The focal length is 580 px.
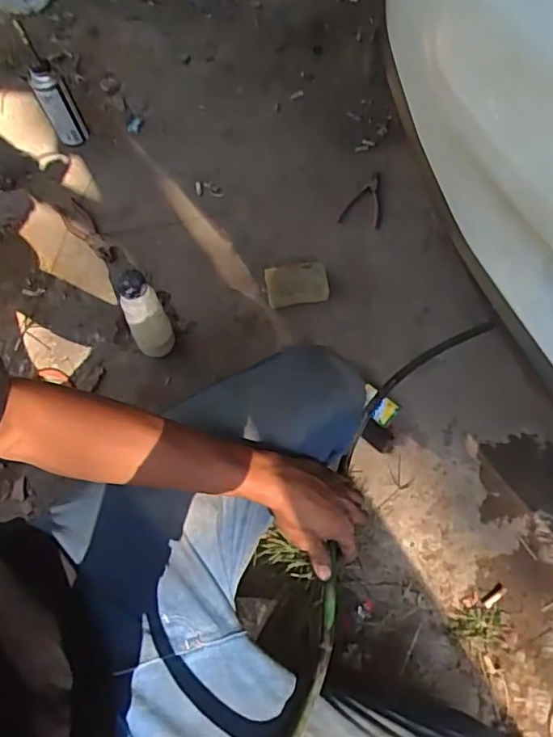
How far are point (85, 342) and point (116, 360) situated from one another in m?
0.075

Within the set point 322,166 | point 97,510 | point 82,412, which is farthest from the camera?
point 322,166

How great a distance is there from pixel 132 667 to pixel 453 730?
0.338m

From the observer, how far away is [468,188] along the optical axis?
437 millimetres

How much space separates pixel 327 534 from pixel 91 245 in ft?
2.559

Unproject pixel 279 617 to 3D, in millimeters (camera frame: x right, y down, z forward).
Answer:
(4, 332, 766)

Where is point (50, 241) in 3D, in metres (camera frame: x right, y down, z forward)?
(-0.451, -0.254, 1.150)

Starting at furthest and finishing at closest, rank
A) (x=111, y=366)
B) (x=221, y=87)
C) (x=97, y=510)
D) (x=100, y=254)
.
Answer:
1. (x=221, y=87)
2. (x=100, y=254)
3. (x=111, y=366)
4. (x=97, y=510)

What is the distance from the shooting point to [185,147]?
128.1 cm

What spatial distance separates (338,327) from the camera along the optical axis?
3.291 ft

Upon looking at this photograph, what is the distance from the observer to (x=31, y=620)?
18.19 inches

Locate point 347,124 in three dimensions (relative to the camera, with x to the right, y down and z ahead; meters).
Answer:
(0.157, -0.540, 1.275)

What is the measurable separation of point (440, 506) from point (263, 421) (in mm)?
347

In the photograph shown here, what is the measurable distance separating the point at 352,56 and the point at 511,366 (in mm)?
870

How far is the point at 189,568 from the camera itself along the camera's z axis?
22.73 inches

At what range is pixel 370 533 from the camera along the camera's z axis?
808mm

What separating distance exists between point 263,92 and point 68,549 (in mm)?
1137

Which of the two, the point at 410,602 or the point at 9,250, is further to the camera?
the point at 9,250

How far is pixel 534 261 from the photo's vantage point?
0.418 metres

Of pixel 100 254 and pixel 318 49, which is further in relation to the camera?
pixel 318 49

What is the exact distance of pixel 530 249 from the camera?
1.362 feet

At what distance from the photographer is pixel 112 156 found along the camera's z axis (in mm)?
1297

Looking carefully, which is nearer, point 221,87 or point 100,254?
point 100,254
